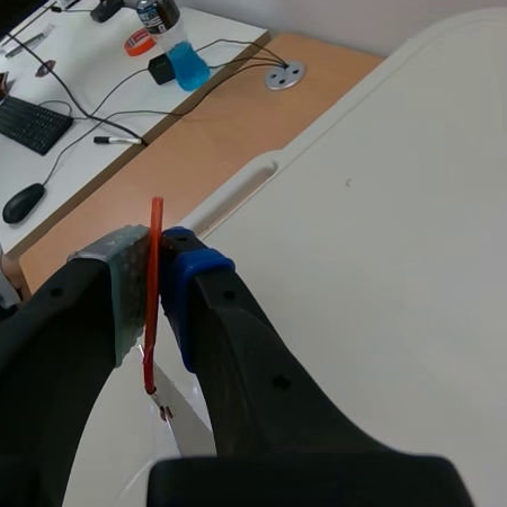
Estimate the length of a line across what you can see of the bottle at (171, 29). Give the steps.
Physical size ≈ 5.6 cm
Edge pixels: (155, 39), (182, 24)
Size in pixels = sqrt((182 - 155)^2 + (39 - 24)^2) = 31 px
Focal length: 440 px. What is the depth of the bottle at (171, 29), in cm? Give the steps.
Distance from the camera = focal length * physical size / size in pixels = 440 * 5.6 / 31 = 79.5 cm
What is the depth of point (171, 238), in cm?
11.8
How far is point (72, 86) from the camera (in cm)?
116.6
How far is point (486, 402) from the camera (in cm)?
21.6
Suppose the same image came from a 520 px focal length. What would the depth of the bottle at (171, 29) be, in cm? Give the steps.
Distance from the camera = focal length * physical size / size in pixels = 520 * 5.6 / 31 = 93.9 cm
